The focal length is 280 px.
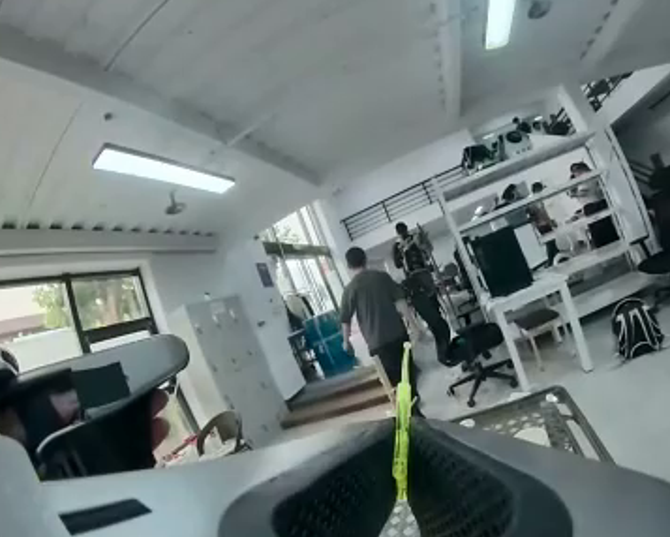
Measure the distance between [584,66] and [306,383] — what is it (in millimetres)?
5898

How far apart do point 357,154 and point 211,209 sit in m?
1.929

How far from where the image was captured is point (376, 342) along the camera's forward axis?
2.090m

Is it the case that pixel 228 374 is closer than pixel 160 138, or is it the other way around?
pixel 160 138

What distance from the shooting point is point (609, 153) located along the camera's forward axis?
2113 mm

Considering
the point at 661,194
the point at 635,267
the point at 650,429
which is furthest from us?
the point at 635,267

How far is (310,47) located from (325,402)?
137.92 inches

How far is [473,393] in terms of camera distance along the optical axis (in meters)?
1.959

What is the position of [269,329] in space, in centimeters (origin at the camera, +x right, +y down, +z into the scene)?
(-93.8, 84.3, 401.4)

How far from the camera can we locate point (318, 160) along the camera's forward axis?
10.913ft

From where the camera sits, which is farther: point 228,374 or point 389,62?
point 228,374

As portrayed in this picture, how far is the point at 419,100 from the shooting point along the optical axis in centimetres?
267.2

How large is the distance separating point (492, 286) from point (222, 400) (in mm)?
2939

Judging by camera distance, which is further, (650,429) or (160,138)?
(160,138)

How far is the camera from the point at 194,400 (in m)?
3.120

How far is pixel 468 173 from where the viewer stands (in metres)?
2.731

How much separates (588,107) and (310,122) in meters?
3.158

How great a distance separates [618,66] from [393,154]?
10.701 ft

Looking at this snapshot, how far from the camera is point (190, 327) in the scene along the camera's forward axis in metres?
3.050

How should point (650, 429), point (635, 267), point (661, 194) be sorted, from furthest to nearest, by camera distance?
point (635, 267)
point (661, 194)
point (650, 429)

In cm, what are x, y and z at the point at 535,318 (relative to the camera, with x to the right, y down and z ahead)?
(166.8, 41.6, 196.4)

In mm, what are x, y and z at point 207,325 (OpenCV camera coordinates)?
(-1473, 630, 3218)

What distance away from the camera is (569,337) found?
1997 mm
